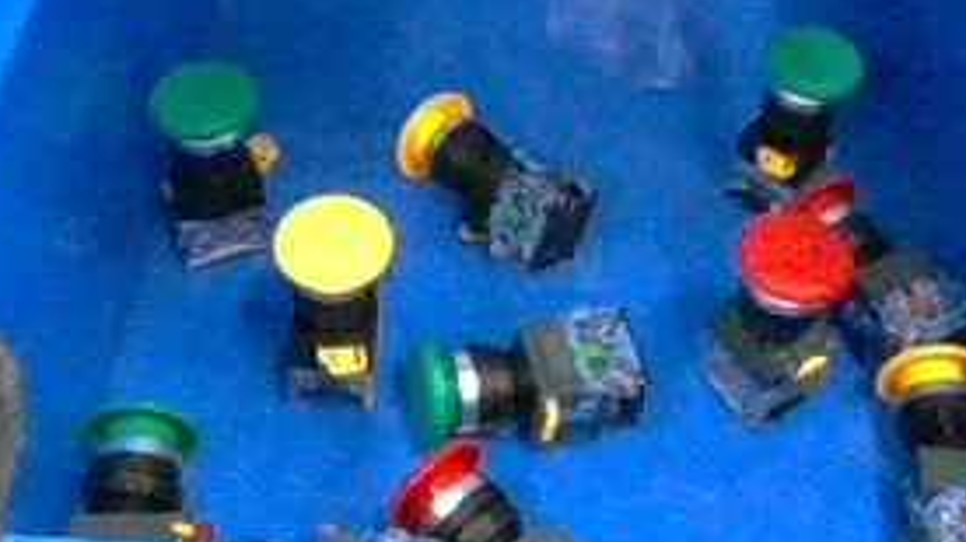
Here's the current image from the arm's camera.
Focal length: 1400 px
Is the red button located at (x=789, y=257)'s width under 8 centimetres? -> yes
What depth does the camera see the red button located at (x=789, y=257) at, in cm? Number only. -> 47.0
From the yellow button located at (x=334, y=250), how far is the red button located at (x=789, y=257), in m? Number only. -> 0.152
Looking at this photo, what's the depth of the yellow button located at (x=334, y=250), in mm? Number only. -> 465
